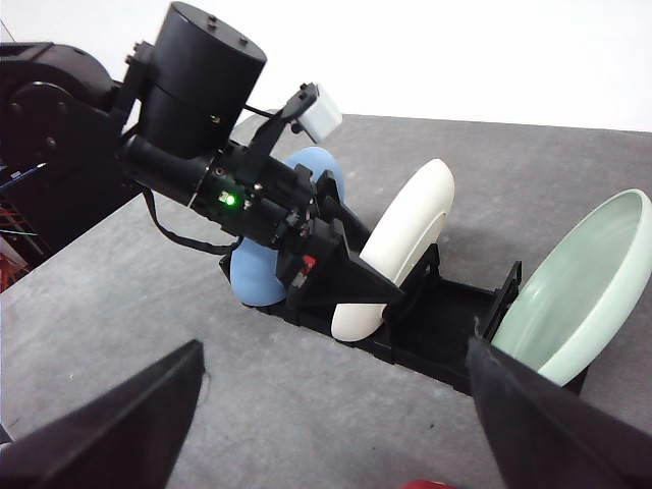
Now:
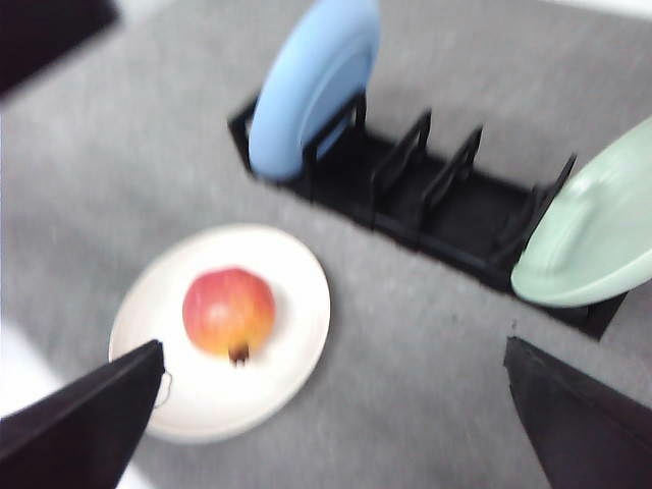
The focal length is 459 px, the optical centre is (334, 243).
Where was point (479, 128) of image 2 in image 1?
[434, 244]
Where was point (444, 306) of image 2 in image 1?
[421, 414]
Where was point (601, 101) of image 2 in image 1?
[556, 206]
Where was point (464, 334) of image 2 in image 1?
[441, 442]
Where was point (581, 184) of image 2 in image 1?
[535, 284]
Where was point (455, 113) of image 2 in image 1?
hidden
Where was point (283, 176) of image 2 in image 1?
[269, 303]
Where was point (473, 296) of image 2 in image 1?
[448, 402]
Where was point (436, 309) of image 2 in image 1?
[414, 418]
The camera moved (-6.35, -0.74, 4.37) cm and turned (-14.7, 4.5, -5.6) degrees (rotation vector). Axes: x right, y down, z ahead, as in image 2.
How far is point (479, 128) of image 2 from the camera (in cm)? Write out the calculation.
Match in image 1: (434, 244)
Lens distortion: small
Corrected for the turn = (434, 244) rotated by (14.7, -4.5, 5.6) degrees = (404, 133)
Disparity in x = 404 - 479 = -75 px
Pixels from centre = 404 - 334 = 70 px
Depth = (focal length × move right - pixels from centre × move ahead) / disparity = (459 × (-6.35) - 70 × 4.37) / (-75) = (-2914.65 - 305.9) / (-75) = -3220.55 / (-75) = 42.9 cm
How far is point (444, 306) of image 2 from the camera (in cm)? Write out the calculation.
Match in image 1: (421, 414)
Lens distortion: small
Corrected for the turn = (421, 414) rotated by (14.7, -4.5, 5.6) degrees = (370, 293)
Disparity in x = 370 - 444 = -74 px
Pixels from centre = 370 - 334 = 36 px
Depth = (focal length × move right - pixels from centre × move ahead) / disparity = (459 × (-6.35) - 36 × 4.37) / (-74) = (-2914.65 - 157.32) / (-74) = -3071.97 / (-74) = 41.5 cm
